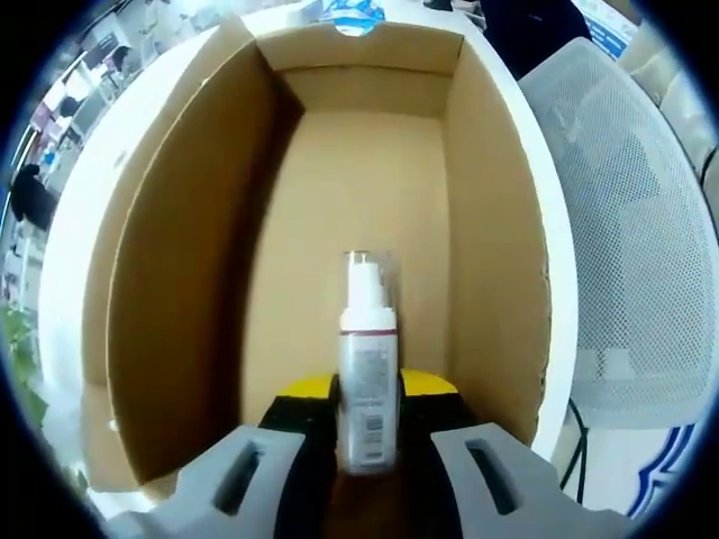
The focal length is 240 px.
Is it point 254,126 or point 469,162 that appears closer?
point 469,162

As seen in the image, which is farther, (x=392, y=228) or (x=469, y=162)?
(x=392, y=228)

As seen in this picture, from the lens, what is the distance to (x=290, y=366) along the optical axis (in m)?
0.128

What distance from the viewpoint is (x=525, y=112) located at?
19.5 cm

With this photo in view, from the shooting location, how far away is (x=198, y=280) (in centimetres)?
10.9

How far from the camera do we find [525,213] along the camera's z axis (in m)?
0.066

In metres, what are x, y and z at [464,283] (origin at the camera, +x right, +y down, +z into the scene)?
(0.052, 0.009, 0.120)

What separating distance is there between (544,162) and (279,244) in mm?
256

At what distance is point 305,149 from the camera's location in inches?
6.55

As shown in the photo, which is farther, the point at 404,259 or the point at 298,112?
the point at 298,112

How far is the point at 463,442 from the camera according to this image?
51mm

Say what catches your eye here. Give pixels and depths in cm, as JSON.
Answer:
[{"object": "white pump bottle", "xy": [367, 376], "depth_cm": 9.8}, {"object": "open shoe box", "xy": [180, 281], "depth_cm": 9.4}]

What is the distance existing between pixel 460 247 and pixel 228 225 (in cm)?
14.5

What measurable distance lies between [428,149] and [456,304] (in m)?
0.121

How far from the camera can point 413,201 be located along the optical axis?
0.156 meters

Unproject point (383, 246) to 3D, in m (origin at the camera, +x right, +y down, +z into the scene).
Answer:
(0.010, -0.013, 0.147)

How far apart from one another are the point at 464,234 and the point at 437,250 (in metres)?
0.025

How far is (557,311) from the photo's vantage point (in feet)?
0.456
